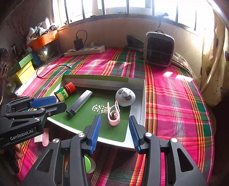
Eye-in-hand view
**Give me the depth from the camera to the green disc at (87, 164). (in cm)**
around 9.1 cm

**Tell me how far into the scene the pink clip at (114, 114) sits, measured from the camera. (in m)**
around 0.166 m

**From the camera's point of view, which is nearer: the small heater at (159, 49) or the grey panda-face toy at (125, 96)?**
the grey panda-face toy

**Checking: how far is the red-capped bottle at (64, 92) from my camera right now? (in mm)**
around 197 mm

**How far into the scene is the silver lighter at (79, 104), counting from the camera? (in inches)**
around 7.3 in

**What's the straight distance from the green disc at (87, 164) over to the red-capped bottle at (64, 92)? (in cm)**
around 17.2 cm

